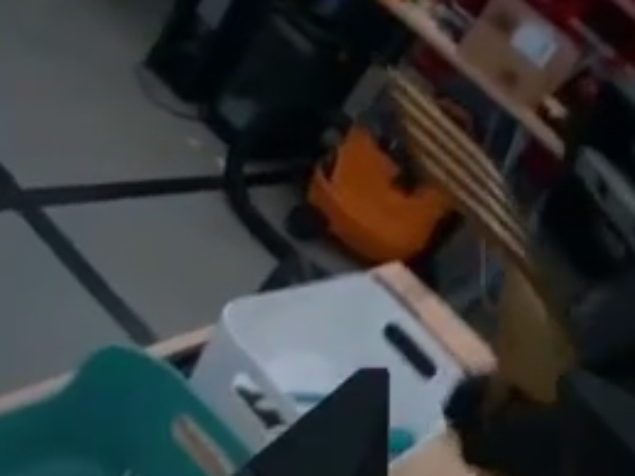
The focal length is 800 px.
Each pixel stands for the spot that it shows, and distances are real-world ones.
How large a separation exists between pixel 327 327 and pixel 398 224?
204.1cm

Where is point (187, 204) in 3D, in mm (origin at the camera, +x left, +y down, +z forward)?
(396, -100, 2548)

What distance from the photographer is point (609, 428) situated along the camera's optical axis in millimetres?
81

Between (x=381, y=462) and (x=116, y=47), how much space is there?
10.701 ft

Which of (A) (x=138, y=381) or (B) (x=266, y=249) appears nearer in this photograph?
(A) (x=138, y=381)

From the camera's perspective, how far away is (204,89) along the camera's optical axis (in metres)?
3.102

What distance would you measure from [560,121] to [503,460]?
2762 millimetres

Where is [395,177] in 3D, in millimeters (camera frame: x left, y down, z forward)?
(-264, -196, 2623)

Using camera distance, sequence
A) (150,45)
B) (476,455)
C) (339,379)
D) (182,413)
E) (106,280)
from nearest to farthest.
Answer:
1. (476,455)
2. (182,413)
3. (339,379)
4. (106,280)
5. (150,45)

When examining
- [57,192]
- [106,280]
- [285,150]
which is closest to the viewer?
[106,280]

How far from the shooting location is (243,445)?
414mm

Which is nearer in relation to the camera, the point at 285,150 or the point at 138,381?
the point at 138,381

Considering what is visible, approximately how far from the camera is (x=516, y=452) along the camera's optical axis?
0.143 m

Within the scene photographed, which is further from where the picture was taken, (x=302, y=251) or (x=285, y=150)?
(x=285, y=150)

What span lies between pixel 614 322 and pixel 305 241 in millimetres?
2560

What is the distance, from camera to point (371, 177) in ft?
8.700

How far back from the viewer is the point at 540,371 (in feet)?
0.477

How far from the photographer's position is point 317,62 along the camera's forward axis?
2.865 metres

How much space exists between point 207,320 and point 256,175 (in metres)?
0.909

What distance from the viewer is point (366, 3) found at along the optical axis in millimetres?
3139

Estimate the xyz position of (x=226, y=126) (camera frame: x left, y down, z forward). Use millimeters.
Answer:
(325, -409, 3024)

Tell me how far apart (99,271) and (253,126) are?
3.304ft

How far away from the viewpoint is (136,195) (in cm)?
243.5
